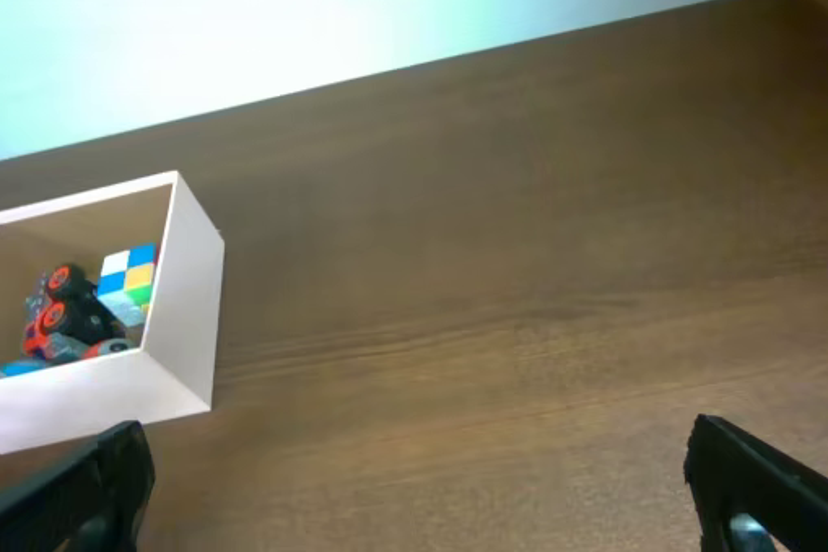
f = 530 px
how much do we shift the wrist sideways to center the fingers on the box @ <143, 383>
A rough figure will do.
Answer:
Maybe 19 centimetres to the left.
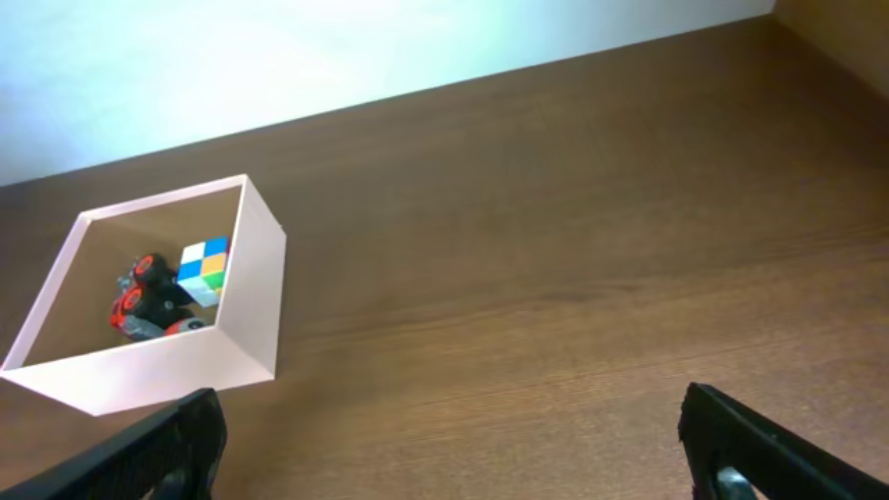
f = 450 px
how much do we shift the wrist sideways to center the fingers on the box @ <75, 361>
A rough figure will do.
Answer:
Maybe 29 centimetres to the left.
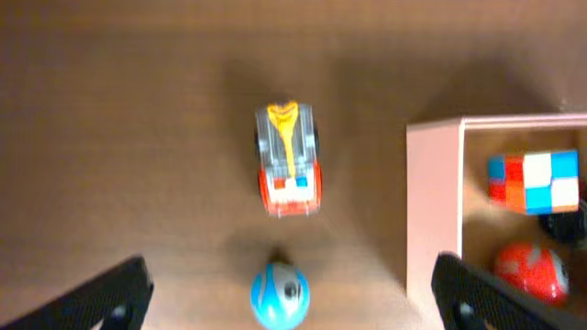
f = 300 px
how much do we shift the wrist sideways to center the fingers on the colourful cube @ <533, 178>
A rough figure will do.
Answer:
Maybe 22 centimetres to the right.
